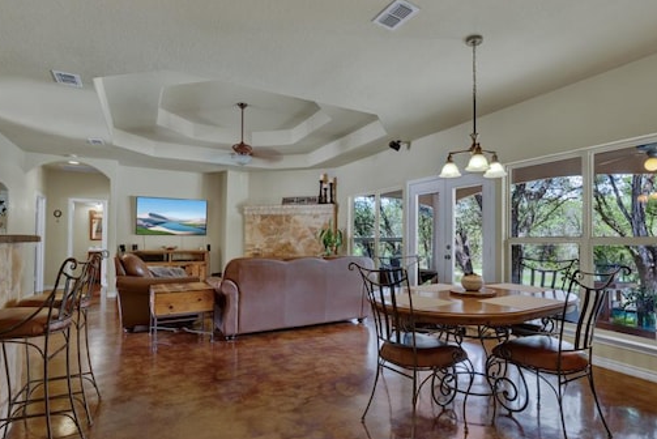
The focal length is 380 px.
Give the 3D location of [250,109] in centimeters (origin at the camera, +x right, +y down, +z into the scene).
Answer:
(-115, -164, 589)

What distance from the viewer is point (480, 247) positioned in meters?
4.55

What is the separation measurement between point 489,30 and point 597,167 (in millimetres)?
1757

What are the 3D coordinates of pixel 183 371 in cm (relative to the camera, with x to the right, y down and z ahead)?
(-121, 128, 324)

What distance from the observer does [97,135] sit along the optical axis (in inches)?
228

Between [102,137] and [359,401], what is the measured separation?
5.42 meters

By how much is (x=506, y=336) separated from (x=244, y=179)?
6874 millimetres

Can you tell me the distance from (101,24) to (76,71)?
0.97m

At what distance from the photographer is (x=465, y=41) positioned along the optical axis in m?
2.94

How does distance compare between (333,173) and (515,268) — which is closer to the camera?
(515,268)

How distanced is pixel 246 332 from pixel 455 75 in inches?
135

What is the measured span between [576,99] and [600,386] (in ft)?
8.50

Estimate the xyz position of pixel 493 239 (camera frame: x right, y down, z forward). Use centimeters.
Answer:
(195, 24, 434)

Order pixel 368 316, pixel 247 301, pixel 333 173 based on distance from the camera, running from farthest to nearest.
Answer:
1. pixel 333 173
2. pixel 368 316
3. pixel 247 301

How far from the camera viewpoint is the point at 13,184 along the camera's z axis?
21.0ft

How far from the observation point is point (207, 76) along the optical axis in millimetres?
3746

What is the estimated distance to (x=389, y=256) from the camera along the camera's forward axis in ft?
21.2

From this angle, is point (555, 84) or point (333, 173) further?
point (333, 173)

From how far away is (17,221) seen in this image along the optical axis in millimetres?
6657

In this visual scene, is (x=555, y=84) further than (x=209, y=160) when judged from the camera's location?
No

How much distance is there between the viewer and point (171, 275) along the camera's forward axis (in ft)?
17.4

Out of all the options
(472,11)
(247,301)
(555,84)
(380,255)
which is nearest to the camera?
(472,11)

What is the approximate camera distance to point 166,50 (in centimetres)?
326
